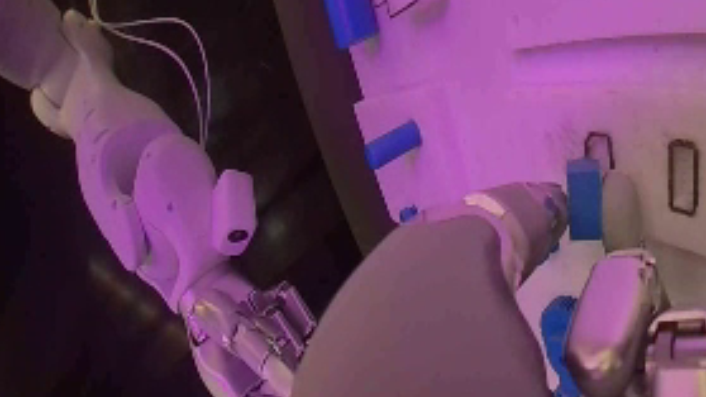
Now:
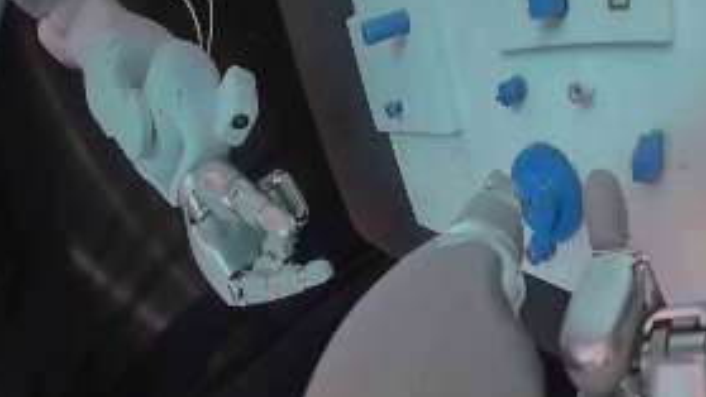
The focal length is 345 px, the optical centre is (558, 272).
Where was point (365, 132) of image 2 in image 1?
[381, 212]
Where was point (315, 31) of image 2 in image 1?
[324, 97]
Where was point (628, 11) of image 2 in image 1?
[694, 218]
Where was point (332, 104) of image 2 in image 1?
[346, 172]
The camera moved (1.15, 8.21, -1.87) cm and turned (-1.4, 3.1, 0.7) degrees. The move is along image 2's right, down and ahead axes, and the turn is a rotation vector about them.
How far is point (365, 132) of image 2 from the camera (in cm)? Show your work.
Same point in image 1: (381, 212)
Lens distortion: too large to triangulate
Depth ≈ 40.2 cm
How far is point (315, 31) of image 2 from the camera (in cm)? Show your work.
Same point in image 1: (324, 97)
Lens distortion: too large to triangulate
Depth ≈ 36.6 cm
